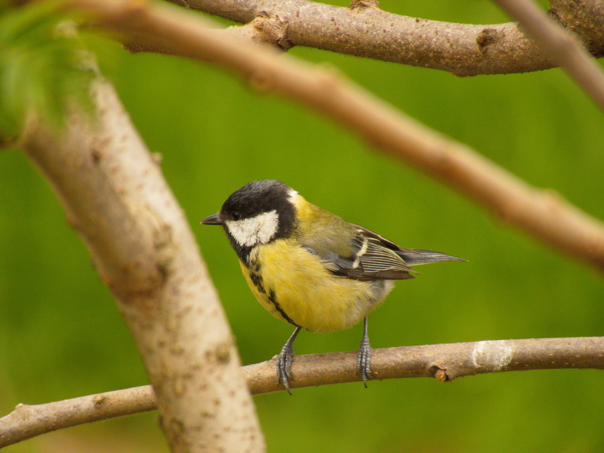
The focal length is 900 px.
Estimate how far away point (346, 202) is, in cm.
53.3
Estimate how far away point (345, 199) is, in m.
0.533
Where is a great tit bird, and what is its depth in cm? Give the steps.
Position in the image: (312, 263)
Edges: (223, 207), (378, 304)
Apparent span = √((378 − 223)² + (304 − 207)²) = 183 px
True span ≈ 8.3 cm
Depth = focal length × true span / apparent span = 900 × 8.3 / 183 = 40.8 cm
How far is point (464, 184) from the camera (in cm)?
19.2
